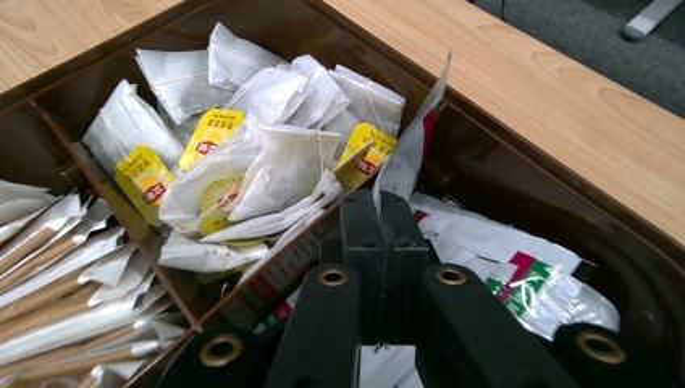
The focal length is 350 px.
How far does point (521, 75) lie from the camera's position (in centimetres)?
23.1

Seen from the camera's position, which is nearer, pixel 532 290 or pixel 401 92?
pixel 532 290

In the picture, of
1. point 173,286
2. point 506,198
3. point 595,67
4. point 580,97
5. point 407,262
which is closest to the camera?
point 407,262

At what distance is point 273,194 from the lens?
0.469 ft

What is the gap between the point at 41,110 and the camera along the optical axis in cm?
14.8

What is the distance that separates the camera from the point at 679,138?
0.677ft

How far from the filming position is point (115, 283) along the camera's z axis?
5.08 inches

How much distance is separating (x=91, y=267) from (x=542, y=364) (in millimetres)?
148

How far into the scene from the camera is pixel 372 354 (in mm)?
103

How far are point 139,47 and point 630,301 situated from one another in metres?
0.234

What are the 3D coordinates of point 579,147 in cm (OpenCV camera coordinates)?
(13.9, -2.7, 20.4)

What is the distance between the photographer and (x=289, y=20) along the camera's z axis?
0.614ft

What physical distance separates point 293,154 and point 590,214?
0.114 meters

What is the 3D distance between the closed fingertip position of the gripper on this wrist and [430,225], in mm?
53

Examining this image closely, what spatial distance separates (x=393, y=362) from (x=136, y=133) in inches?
5.60

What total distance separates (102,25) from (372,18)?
7.78 inches

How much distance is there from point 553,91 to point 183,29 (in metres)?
0.221

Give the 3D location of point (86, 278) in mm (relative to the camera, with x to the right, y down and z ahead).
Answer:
(-93, 31, 127)

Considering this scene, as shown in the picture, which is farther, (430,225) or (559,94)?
(559,94)

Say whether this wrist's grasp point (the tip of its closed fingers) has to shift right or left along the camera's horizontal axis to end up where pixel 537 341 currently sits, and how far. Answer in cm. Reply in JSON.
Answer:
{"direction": "right", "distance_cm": 2.1}

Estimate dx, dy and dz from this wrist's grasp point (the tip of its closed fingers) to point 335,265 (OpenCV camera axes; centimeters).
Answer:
(-1.0, 0.8, -3.9)

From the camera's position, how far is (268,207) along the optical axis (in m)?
0.142

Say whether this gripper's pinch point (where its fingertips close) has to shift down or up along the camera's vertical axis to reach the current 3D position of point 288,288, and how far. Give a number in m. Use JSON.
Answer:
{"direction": "down", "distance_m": 0.029}

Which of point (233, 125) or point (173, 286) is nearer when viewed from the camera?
point (173, 286)

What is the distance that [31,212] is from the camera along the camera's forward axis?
157 mm

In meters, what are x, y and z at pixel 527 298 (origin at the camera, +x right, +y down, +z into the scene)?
(0.065, 0.037, 0.123)

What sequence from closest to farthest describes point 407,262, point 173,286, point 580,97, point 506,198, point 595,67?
1. point 407,262
2. point 173,286
3. point 506,198
4. point 580,97
5. point 595,67
